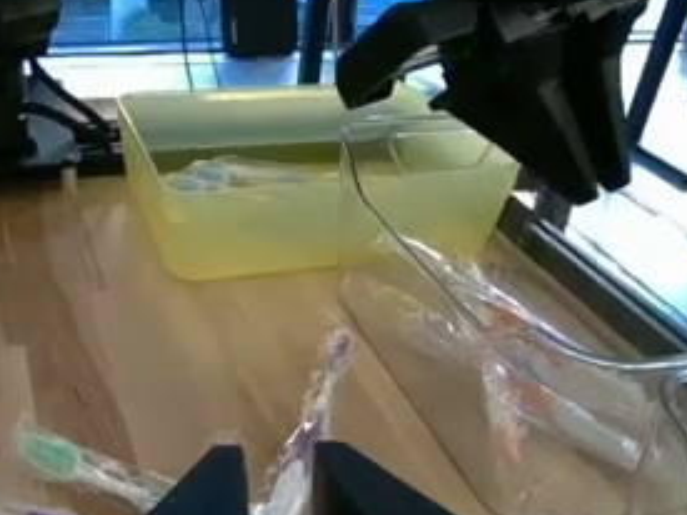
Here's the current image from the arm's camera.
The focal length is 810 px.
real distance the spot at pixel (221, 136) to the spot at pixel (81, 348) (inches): 11
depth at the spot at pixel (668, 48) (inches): 125
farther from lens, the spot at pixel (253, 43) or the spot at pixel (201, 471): spot at pixel (253, 43)
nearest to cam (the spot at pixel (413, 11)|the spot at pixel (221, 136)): spot at pixel (413, 11)
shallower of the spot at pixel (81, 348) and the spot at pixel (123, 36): spot at pixel (81, 348)
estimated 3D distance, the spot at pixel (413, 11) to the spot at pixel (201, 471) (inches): 10
